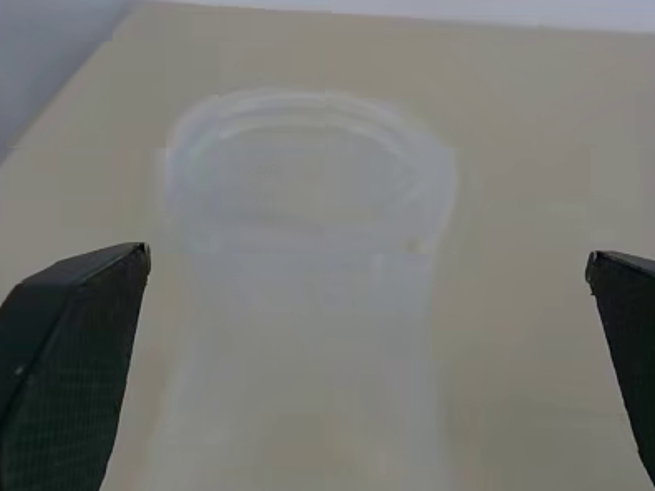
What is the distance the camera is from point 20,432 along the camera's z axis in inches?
2.38

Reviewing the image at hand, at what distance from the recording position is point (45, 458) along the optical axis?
0.07 m

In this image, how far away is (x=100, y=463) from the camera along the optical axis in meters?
0.08

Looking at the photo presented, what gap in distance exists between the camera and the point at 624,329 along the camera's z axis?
93 millimetres

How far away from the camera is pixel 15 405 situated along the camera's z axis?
6.0cm

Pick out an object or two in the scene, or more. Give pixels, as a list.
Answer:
- bottle (300, 327)

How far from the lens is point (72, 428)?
0.233ft

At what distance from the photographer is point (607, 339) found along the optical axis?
0.10 metres
